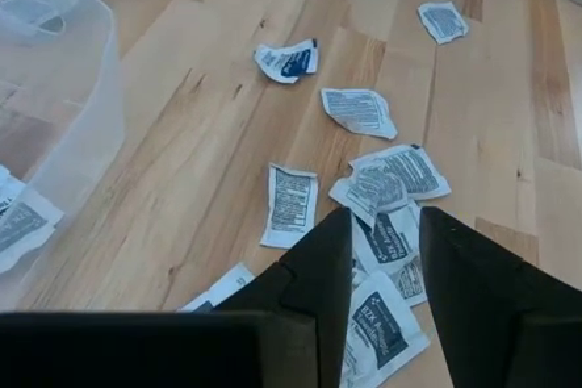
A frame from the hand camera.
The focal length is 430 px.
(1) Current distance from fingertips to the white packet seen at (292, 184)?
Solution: The white packet seen at (292, 184) is located 156 millimeters from the end effector's fingertips.
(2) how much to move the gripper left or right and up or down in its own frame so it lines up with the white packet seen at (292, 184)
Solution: Aligning the claw with the white packet seen at (292, 184) in the tool frame takes 45 millimeters left and 50 millimeters down.
